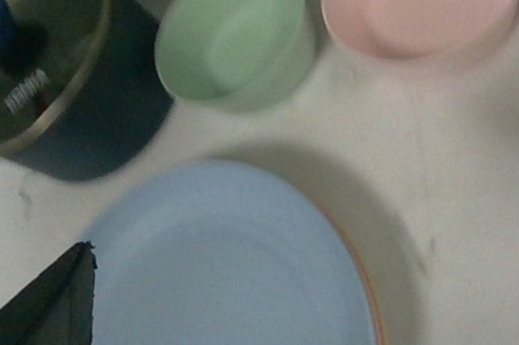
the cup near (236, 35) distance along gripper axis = 32.9 centimeters
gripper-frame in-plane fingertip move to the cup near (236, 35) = left 2.5 centimeters, down 9.3 centimeters
